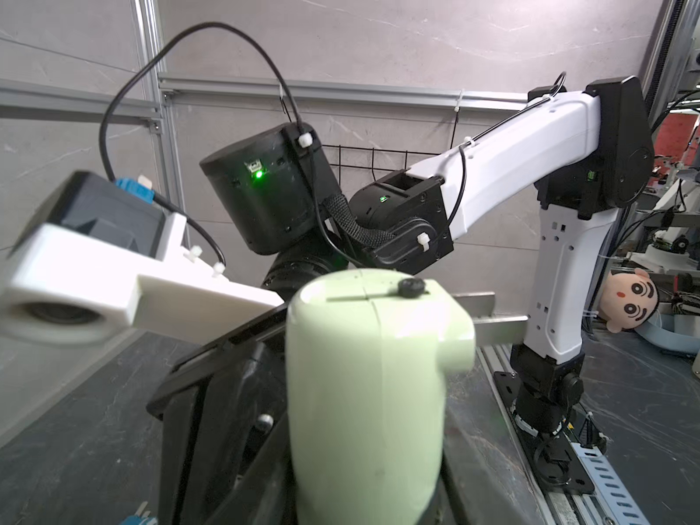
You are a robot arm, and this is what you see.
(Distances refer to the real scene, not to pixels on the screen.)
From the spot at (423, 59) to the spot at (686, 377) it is 0.815m.
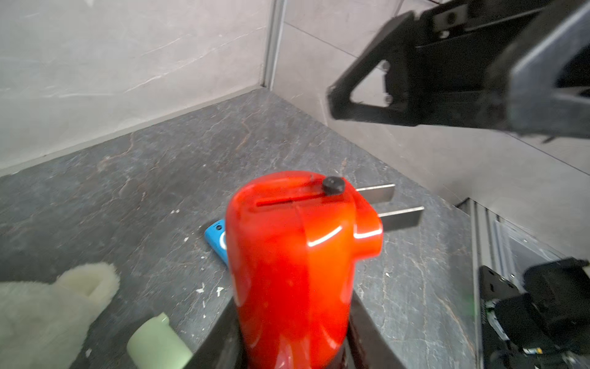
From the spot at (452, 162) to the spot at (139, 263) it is 0.723m.
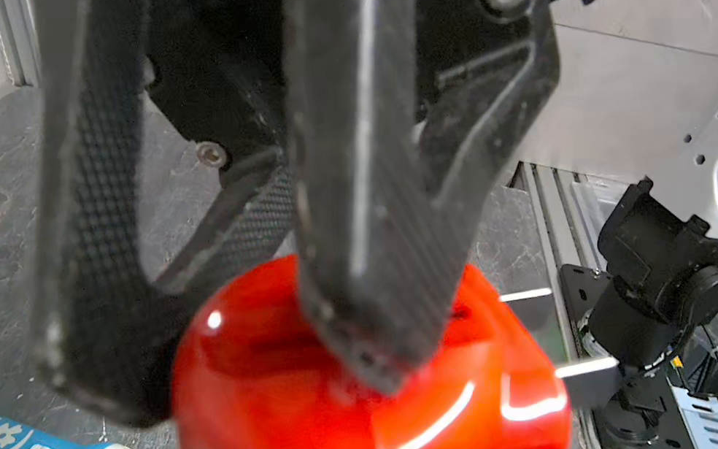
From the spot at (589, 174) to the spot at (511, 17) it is 0.707m.
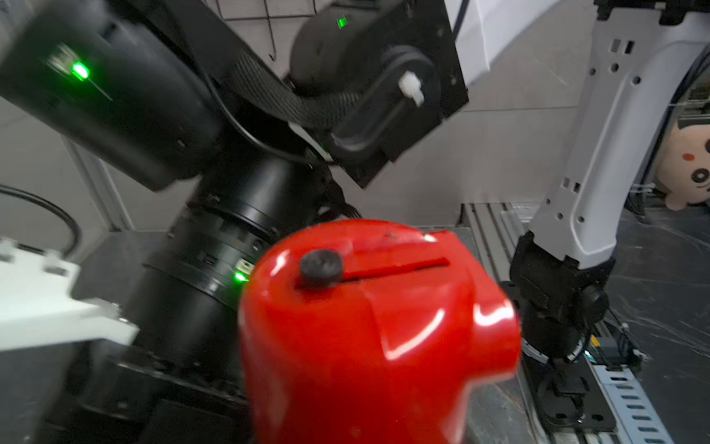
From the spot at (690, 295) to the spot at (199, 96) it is 0.636m.
